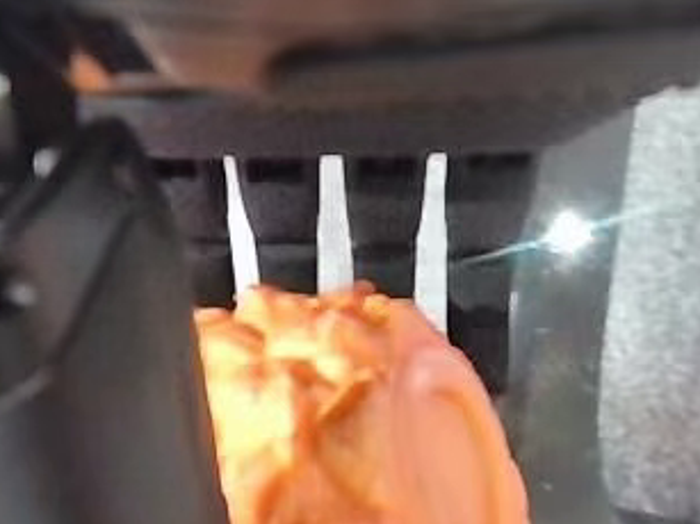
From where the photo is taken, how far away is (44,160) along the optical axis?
0.167ft

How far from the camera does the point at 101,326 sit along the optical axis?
47mm

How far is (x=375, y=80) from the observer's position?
0.06m

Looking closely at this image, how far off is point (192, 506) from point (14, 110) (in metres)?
0.04

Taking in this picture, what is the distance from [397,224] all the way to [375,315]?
2.1 centimetres

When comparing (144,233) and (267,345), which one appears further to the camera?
(267,345)

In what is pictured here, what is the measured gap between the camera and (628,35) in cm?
5.6

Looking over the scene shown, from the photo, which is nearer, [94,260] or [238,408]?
[94,260]

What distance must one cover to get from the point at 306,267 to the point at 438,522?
0.198 ft

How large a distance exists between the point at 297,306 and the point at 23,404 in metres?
0.08

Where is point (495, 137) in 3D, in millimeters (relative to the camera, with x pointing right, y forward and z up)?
(17, 86, 15)

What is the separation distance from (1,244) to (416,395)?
0.256ft

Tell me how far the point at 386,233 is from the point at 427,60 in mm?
78

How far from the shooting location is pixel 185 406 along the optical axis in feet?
0.19

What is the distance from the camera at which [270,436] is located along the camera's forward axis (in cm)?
9.8

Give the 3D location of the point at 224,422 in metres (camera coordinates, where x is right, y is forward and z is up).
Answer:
(-0.019, 0.101, -0.024)

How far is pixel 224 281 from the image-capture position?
0.13 metres

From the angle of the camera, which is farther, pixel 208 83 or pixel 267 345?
pixel 267 345

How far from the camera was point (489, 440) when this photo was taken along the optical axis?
0.12 meters

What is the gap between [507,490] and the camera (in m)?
0.12

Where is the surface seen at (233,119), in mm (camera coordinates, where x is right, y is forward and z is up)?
(-13, 75, 15)
